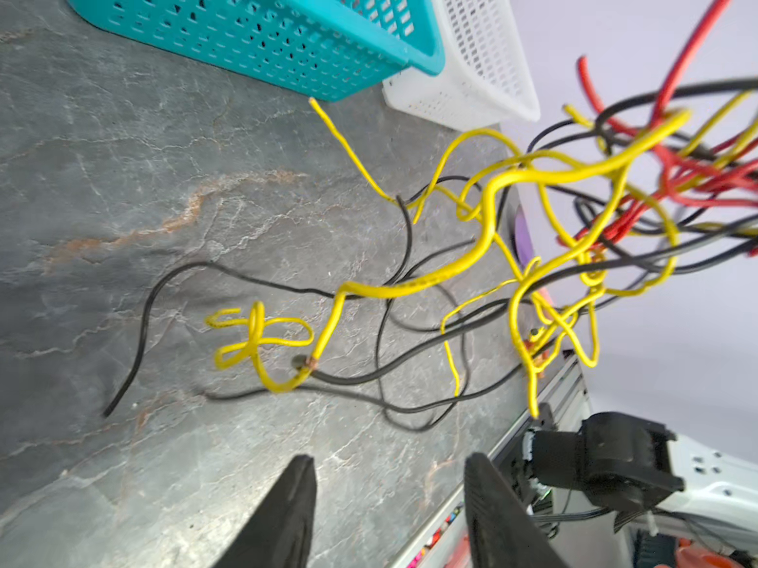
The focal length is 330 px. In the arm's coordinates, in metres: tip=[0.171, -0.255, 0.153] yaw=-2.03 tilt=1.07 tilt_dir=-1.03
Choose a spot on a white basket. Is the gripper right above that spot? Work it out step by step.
White basket: pixel (480, 92)
Spot straight below the gripper: (205, 452)
Offset right in the picture ≈ 0.168 m
Offset up in the picture ≈ 0.304 m
Picture right, in the arm's axes = (cos(yaw), sin(yaw)) = (cos(-2.03), sin(-2.03)) = (-0.443, -0.896)
Picture up, in the arm's axes = (-sin(yaw), cos(yaw)) = (0.896, -0.443)
Move = offset right × picture right + offset up × picture up = 0.168 × (-0.443, -0.896) + 0.304 × (0.896, -0.443) = (0.198, -0.285) m
New position = tip + move = (0.171, -0.255) + (0.198, -0.285) = (0.369, -0.540) m
Distance to move = √(0.198² + (-0.285)²) = 0.347 m
Lined up (within 0.02 m)? 0.347 ≥ 0.02, so no
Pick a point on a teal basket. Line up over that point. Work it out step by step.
Teal basket: pixel (320, 47)
Spot straight below the gripper: (205, 452)
Offset right in the picture ≈ 0.007 m
Offset up in the picture ≈ 0.239 m
Picture right, in the arm's axes = (cos(yaw), sin(yaw)) = (cos(-2.03), sin(-2.03)) = (-0.443, -0.896)
Picture up, in the arm's axes = (-sin(yaw), cos(yaw)) = (0.896, -0.443)
Move = offset right × picture right + offset up × picture up = 0.007 × (-0.443, -0.896) + 0.239 × (0.896, -0.443) = (0.211, -0.112) m
New position = tip + move = (0.171, -0.255) + (0.211, -0.112) = (0.382, -0.367) m
Distance to move = √(0.211² + (-0.112)²) = 0.239 m
Lined up before the move (within 0.02 m)? 0.239 ≥ 0.02, so no
